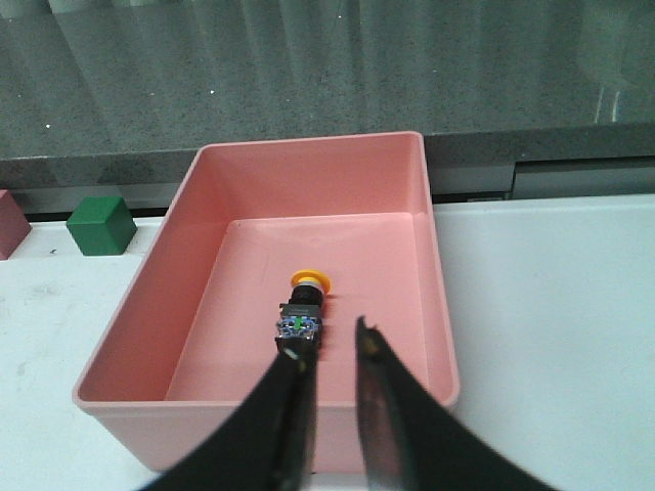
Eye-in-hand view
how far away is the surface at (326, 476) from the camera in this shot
around 36.2 centimetres
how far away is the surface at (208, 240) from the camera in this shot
around 53.3 centimetres
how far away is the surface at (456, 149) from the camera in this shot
around 54.1 centimetres
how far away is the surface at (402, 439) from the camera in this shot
around 7.2 centimetres
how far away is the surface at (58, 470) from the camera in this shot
around 39.0 centimetres
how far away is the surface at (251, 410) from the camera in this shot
around 8.1 centimetres
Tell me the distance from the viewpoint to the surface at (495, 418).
around 38.3 centimetres
